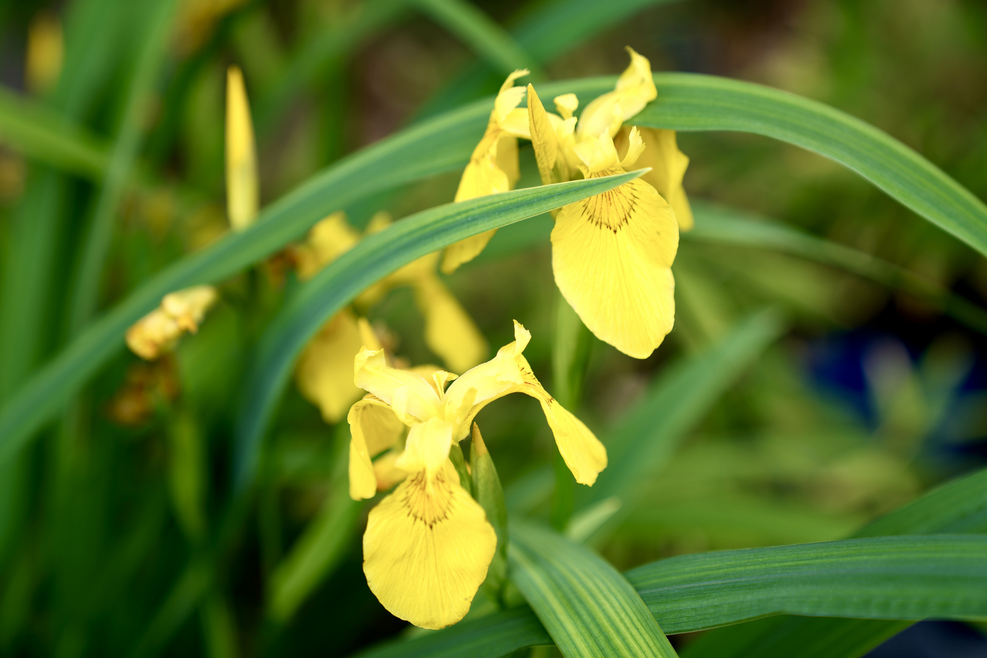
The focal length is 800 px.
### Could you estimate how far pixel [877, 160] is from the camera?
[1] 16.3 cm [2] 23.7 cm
2

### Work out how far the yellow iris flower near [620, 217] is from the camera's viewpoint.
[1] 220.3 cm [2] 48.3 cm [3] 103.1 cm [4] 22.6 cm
4

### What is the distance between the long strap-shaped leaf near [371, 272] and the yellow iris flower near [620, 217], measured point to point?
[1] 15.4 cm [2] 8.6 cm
2

